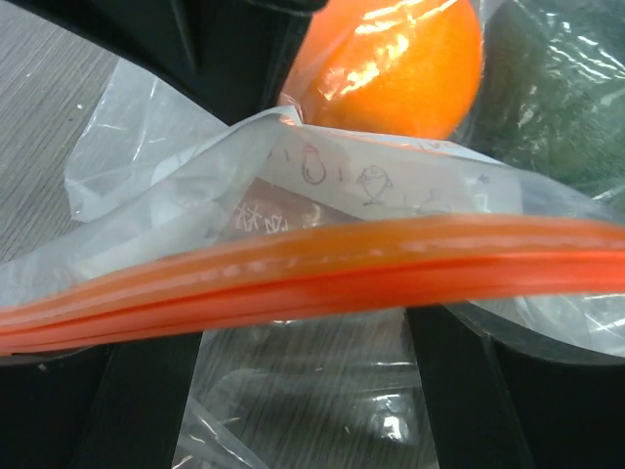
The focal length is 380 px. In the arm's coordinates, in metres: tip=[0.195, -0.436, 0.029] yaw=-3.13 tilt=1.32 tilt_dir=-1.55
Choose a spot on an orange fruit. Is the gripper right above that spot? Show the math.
Orange fruit: pixel (383, 65)
Where the gripper would land: (308, 286)
Error right in the picture ≈ 0.027 m
Error up in the picture ≈ 0.050 m
Picture right, in the arm's axes = (cos(yaw), sin(yaw)) = (cos(-3.13), sin(-3.13)) = (-1.000, -0.012)
Picture up, in the arm's axes = (-sin(yaw), cos(yaw)) = (0.012, -1.000)
Move = error right × picture right + error up × picture up = 0.027 × (-1.000, -0.012) + 0.050 × (0.012, -1.000) = (-0.026, -0.050) m
New position = tip + move = (0.195, -0.436) + (-0.026, -0.050) = (0.169, -0.486) m
Distance to move = √((-0.026)² + (-0.050)²) = 0.056 m
Lined up (within 0.02 m)? 0.056 ≥ 0.02, so no
